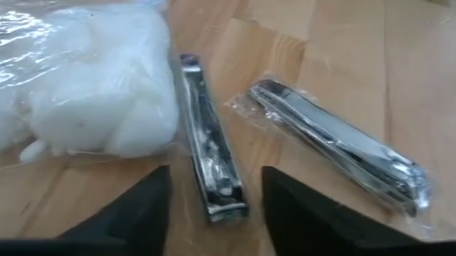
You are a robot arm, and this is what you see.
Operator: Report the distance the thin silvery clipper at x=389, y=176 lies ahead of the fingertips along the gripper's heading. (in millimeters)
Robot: 6
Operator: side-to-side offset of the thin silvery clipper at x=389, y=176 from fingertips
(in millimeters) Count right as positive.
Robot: 67
